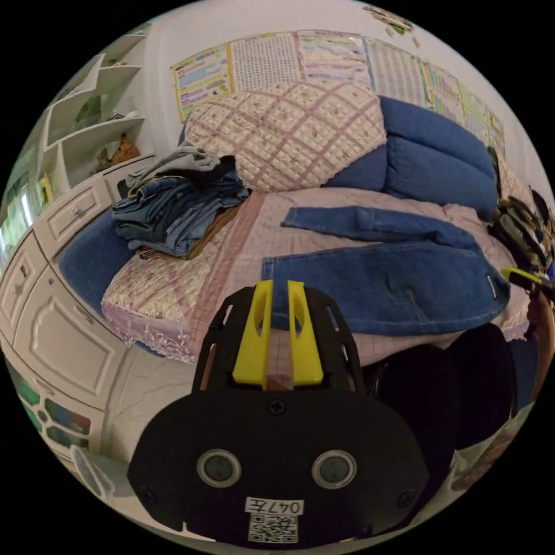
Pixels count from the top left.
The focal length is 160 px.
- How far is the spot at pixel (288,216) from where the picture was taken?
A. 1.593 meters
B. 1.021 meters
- B
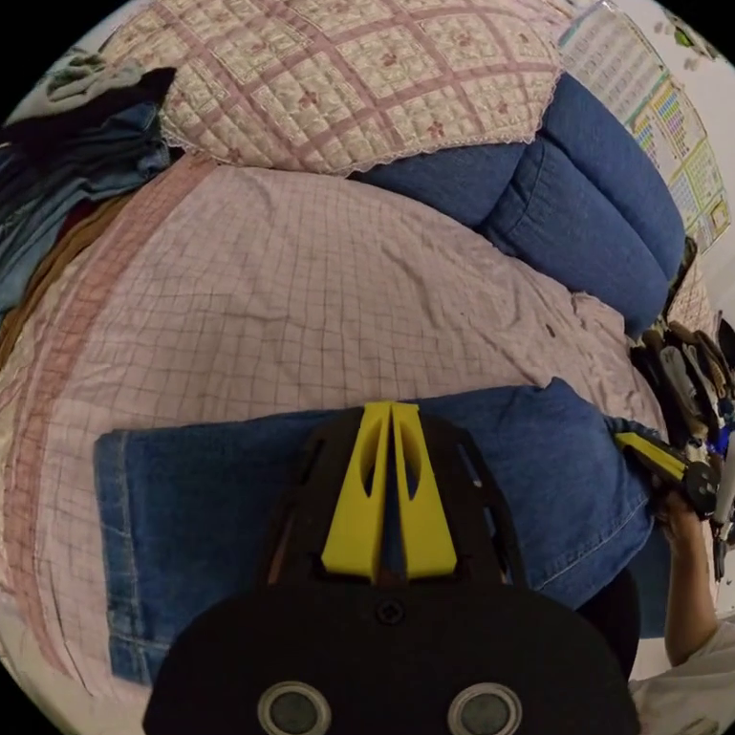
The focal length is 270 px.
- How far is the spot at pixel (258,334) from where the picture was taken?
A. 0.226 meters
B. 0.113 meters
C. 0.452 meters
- C
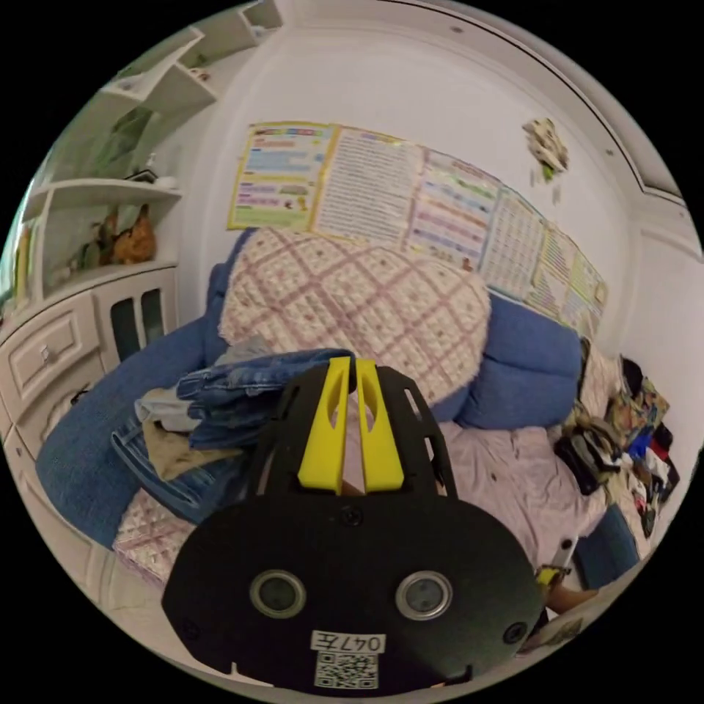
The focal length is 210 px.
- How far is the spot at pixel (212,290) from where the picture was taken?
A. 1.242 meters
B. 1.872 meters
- A
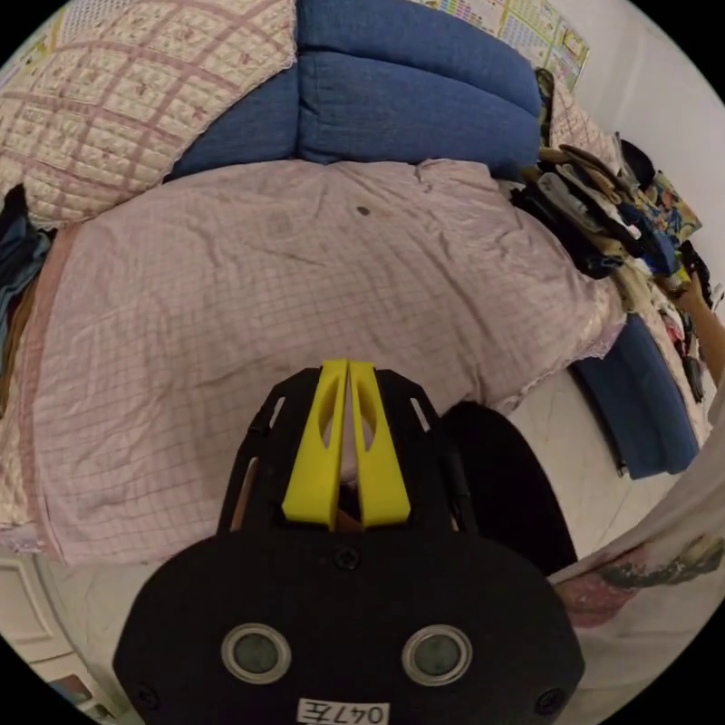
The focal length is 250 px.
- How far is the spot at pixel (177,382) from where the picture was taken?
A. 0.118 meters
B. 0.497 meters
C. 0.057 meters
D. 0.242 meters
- B
